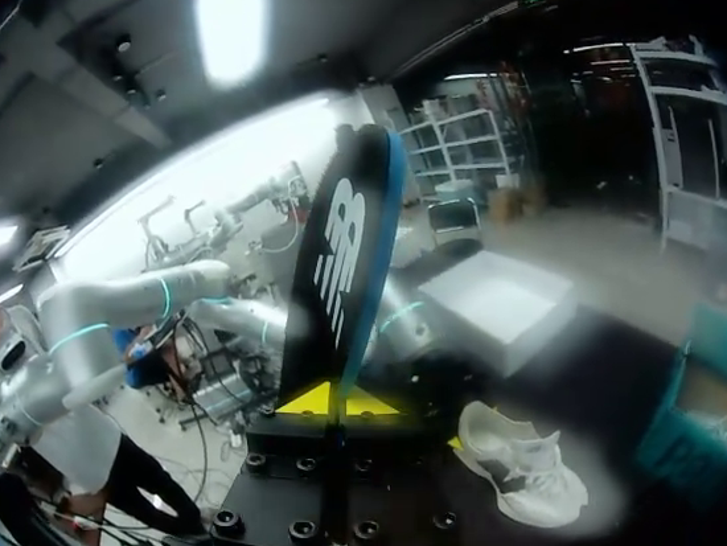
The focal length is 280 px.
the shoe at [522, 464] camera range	0.28 m
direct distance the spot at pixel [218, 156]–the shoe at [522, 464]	4.78 m
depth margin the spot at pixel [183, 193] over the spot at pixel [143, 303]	3.23 m
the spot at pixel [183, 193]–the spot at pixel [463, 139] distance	4.40 m
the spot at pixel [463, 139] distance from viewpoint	3.66 m
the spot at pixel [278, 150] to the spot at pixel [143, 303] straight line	4.30 m
